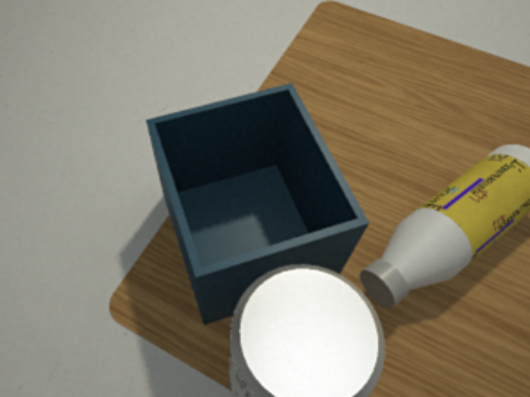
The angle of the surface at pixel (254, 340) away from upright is 90°.
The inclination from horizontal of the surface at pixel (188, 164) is 90°.
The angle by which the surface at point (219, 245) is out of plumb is 90°.
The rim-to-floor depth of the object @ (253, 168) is 8.8 cm.
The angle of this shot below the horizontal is 59°.
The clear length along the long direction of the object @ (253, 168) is 10.2 cm.
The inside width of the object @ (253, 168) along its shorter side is 9.1 cm.
